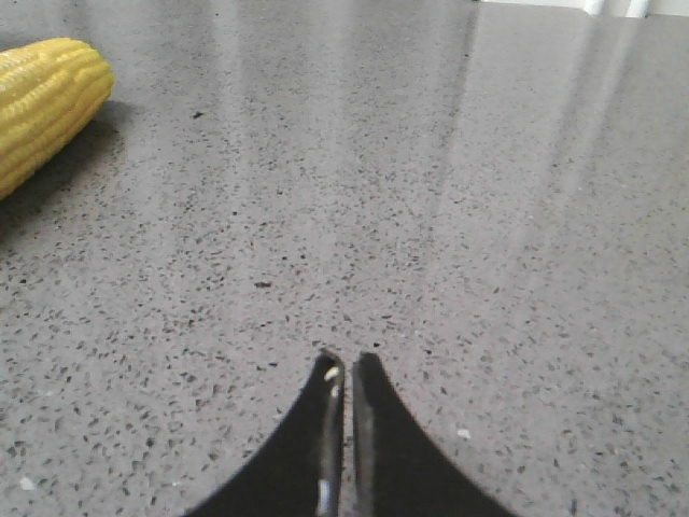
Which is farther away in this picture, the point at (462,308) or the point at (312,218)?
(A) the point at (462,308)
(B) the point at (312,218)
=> B
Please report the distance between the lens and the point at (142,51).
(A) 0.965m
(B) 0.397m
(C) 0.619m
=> B
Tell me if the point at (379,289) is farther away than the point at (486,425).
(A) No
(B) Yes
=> B
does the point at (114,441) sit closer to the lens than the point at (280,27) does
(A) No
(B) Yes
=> B
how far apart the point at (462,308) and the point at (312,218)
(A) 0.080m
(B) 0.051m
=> A
